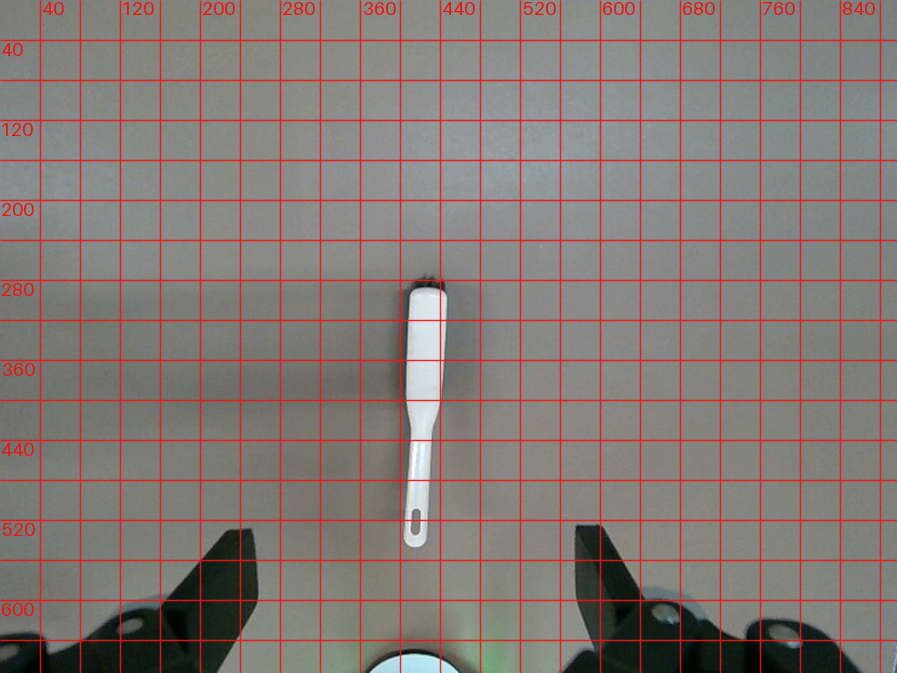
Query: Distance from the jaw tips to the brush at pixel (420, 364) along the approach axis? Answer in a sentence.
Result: The approach-axis offset between the TCP and the brush at pixel (420, 364) is 41.0 cm.
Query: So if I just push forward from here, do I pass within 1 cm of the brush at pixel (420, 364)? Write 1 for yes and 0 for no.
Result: 0
